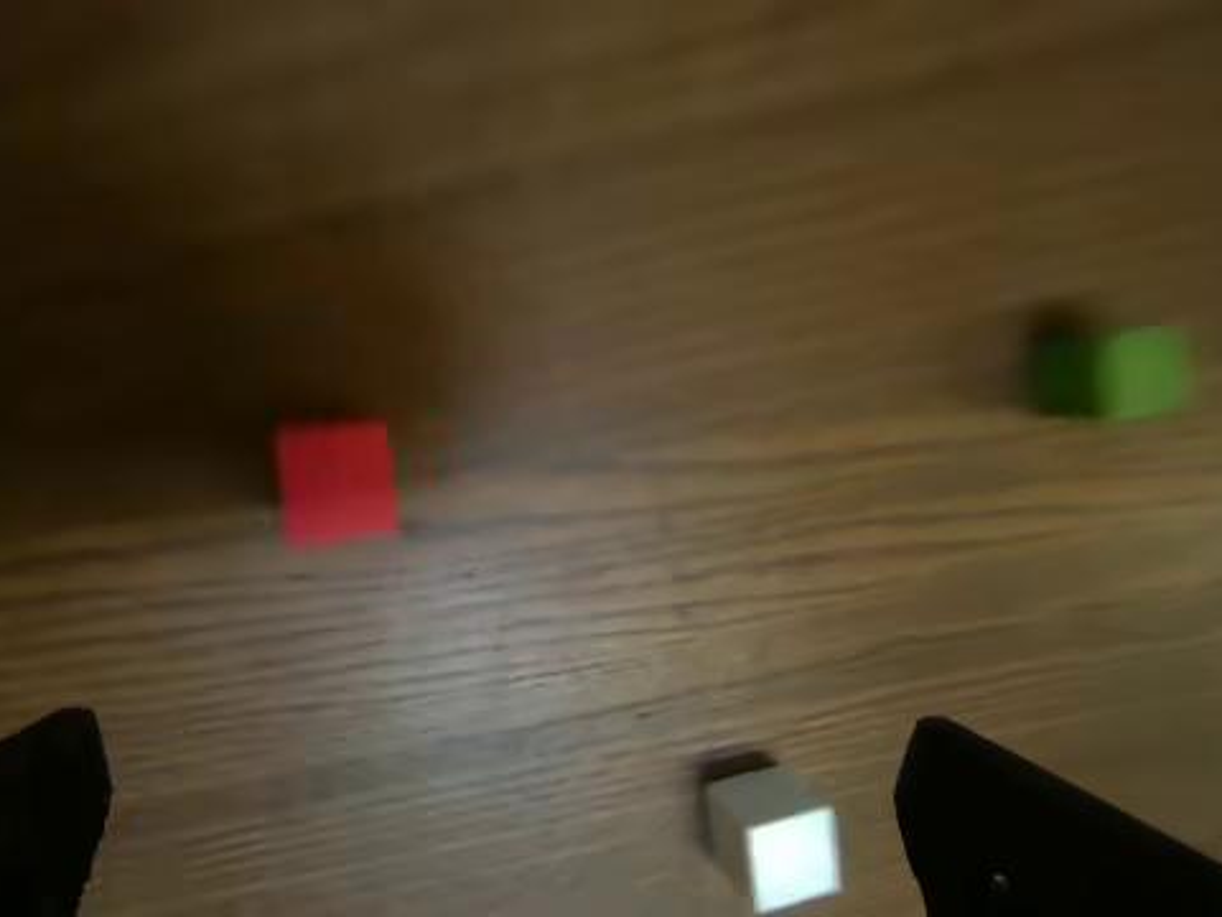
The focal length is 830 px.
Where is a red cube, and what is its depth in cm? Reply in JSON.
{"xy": [337, 480], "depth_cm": 21.1}
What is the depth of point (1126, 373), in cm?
25.4
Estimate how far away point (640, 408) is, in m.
0.249
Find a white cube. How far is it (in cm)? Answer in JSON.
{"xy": [775, 834], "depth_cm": 22.9}
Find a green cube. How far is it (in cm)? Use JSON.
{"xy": [1116, 375], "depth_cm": 25.3}
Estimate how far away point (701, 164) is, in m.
0.253
